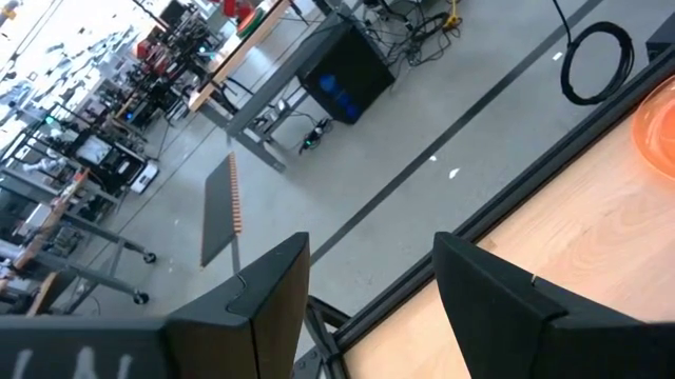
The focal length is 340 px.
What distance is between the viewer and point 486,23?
79.67 inches

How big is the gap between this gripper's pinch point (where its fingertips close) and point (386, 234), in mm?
1548

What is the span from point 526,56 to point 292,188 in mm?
1630

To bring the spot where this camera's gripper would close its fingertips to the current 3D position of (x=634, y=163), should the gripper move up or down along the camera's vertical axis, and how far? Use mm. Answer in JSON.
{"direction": "up", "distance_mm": 47}

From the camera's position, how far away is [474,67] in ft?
6.166

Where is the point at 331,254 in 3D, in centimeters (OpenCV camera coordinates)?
(-4.6, 32.7, 182.2)

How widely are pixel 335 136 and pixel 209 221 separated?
150.4 centimetres

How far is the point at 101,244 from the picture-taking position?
3927 millimetres

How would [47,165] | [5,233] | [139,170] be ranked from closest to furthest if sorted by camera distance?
[5,233], [47,165], [139,170]

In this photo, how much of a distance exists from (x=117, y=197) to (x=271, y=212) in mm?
4342

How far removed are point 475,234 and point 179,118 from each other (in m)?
5.817

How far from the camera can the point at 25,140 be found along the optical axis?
14.219 feet

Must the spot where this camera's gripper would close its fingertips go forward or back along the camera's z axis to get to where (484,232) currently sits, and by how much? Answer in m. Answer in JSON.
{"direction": "forward", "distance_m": 0.270}

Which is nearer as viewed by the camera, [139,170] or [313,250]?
[313,250]

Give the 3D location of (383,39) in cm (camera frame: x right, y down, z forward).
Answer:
(31.0, -110.8, 245.5)

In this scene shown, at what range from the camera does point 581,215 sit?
1.070 feet

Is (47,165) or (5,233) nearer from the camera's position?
(5,233)

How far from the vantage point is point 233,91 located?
9.697 feet

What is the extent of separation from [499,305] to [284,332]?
0.047 metres

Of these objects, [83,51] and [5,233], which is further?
[83,51]

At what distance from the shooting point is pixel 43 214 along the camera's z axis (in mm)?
2965

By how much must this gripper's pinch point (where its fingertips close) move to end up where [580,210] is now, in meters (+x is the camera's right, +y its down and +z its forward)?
(0.224, -0.002, 0.220)

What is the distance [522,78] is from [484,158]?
467 mm

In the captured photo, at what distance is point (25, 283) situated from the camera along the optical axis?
2.628 m

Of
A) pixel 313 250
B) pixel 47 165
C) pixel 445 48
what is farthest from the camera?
pixel 47 165

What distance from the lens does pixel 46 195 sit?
4.303 metres

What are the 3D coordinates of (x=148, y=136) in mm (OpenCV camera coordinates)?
(-3003, -886, 5306)
